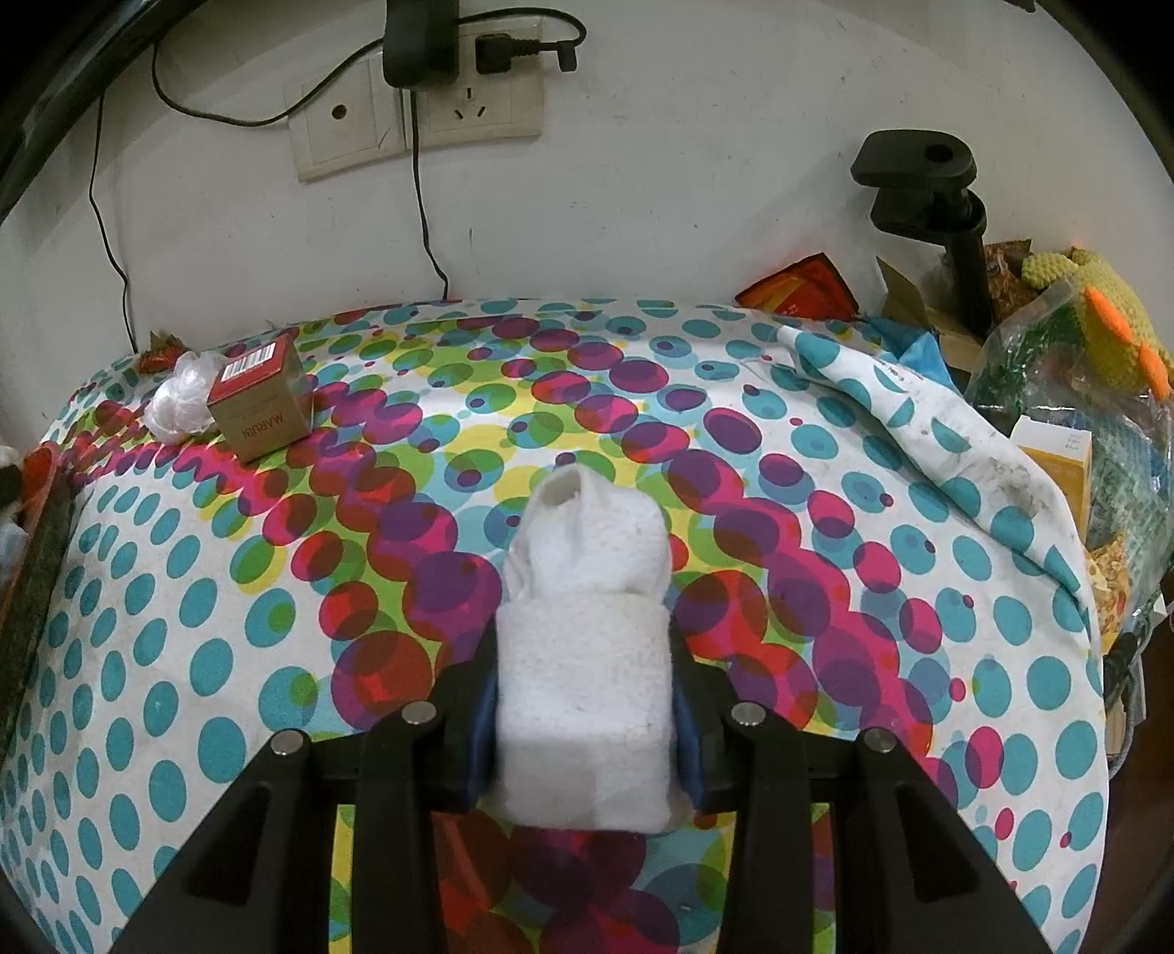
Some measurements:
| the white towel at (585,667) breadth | 36 mm. |
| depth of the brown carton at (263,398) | 170 mm. |
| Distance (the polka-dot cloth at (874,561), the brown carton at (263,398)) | 273 mm. |
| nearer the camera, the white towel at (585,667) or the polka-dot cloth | The white towel. |
